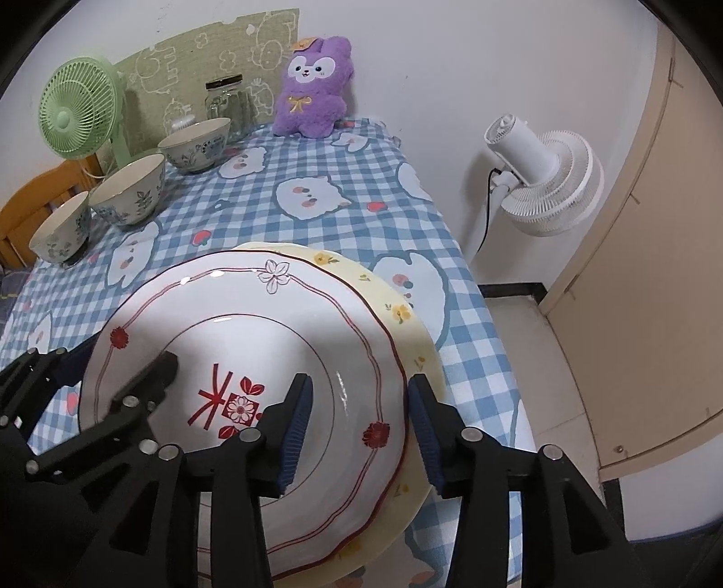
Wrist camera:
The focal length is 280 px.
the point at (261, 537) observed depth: 0.04 m
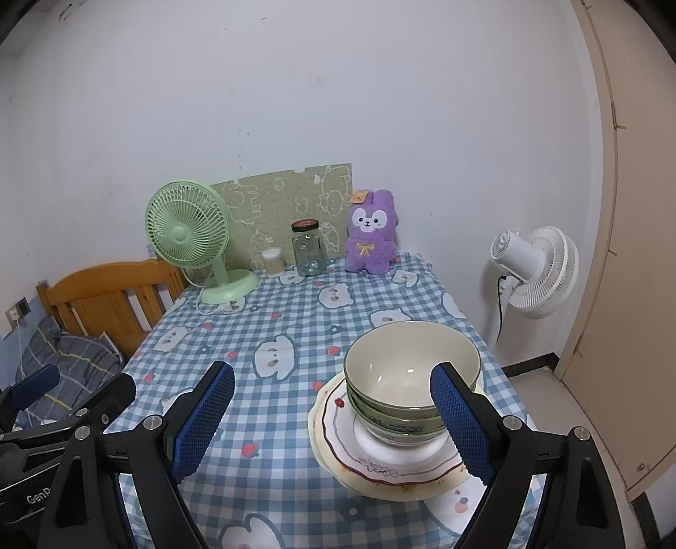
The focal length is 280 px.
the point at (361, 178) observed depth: 0.73 m
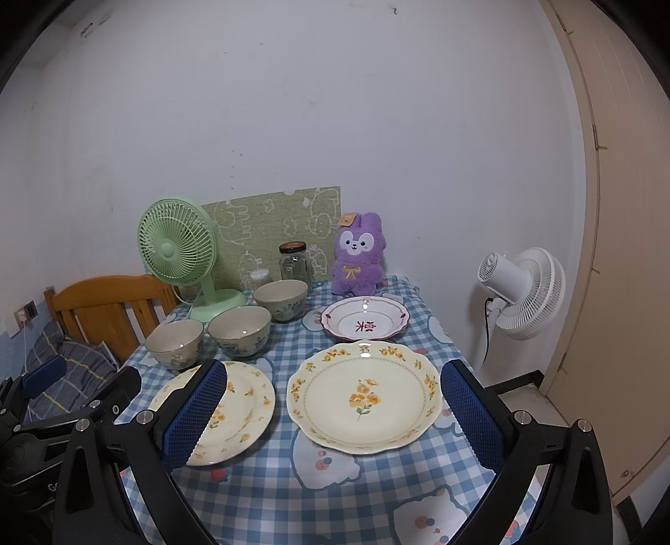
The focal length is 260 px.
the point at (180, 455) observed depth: 0.06 m
